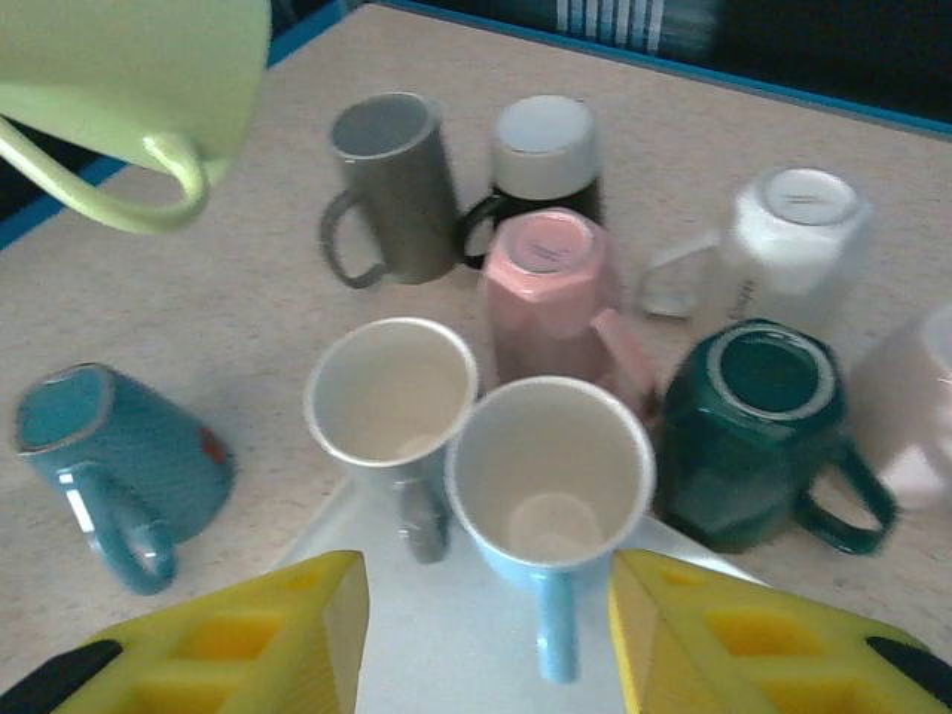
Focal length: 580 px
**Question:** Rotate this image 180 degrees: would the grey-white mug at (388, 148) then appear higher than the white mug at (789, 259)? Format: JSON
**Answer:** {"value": "no"}

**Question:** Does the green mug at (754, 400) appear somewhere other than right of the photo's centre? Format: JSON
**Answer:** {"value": "no"}

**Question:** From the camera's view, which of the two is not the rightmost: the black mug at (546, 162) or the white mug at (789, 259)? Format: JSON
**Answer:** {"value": "the black mug"}

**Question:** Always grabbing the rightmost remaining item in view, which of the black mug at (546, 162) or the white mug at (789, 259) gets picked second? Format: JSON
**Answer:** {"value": "the black mug"}

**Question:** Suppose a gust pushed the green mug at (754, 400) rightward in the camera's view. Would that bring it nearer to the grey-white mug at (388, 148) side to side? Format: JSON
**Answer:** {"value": "no"}

